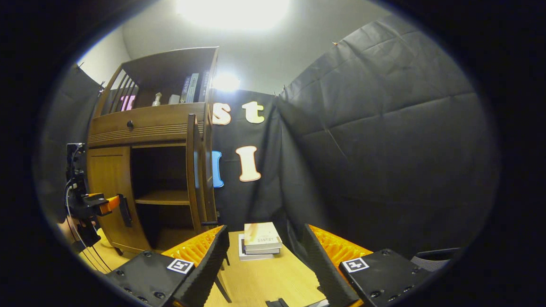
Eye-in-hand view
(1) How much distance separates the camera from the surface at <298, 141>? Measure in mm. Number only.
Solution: 1046
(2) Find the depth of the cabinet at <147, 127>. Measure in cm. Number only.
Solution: 38.5
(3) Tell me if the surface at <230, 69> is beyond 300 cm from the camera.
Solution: no
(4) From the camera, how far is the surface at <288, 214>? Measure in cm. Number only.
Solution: 108.3
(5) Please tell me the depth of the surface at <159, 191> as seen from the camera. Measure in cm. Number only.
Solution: 52.0
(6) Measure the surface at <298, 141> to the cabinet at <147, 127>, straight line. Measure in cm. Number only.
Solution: 89.8
